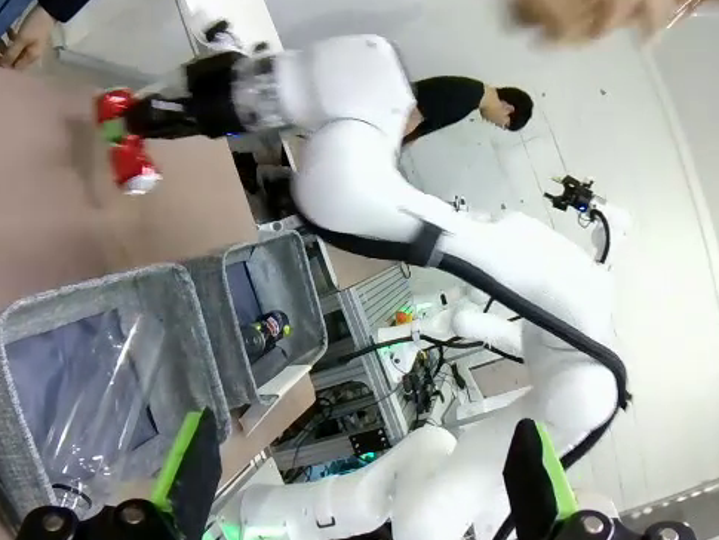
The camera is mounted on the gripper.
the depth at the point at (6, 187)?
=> 0.496 m
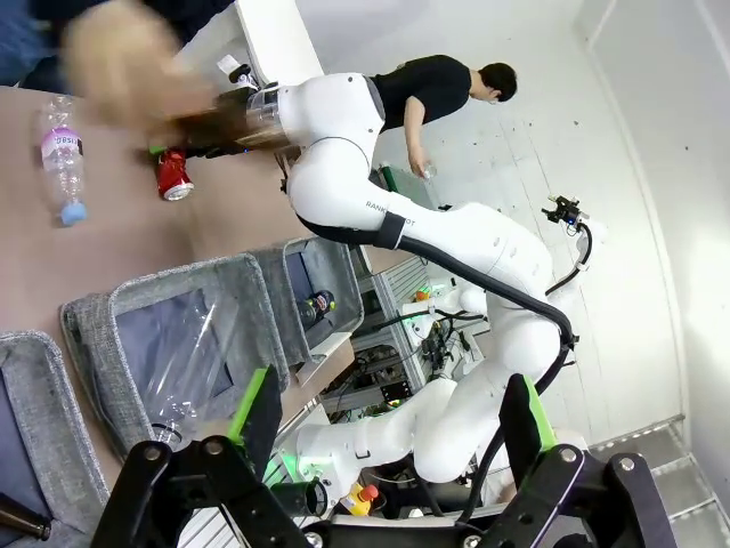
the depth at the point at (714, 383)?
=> 2.254 m
